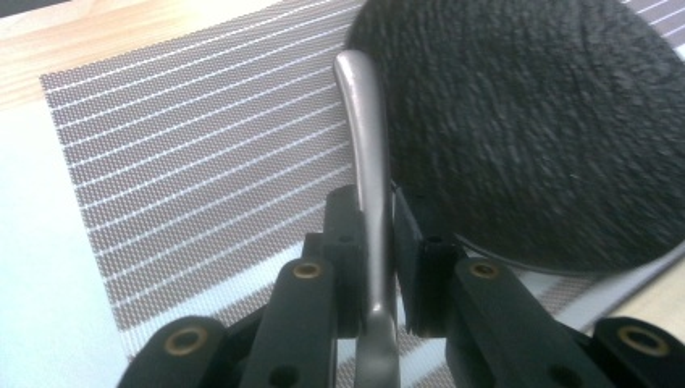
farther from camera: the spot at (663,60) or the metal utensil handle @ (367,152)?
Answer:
the spot at (663,60)
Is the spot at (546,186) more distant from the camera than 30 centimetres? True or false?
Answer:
false
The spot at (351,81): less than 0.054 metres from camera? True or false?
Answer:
false
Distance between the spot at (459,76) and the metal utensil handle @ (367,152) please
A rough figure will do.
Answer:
13 centimetres
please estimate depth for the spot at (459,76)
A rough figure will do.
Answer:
21 centimetres
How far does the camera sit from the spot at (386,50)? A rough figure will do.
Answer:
20 centimetres
